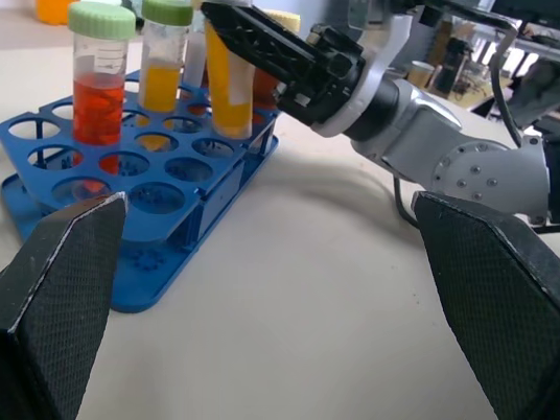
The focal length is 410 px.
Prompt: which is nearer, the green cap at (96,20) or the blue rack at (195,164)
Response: green cap

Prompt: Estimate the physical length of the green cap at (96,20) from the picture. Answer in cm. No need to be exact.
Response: 3

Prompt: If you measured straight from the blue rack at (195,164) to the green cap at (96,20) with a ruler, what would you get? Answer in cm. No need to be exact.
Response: 9

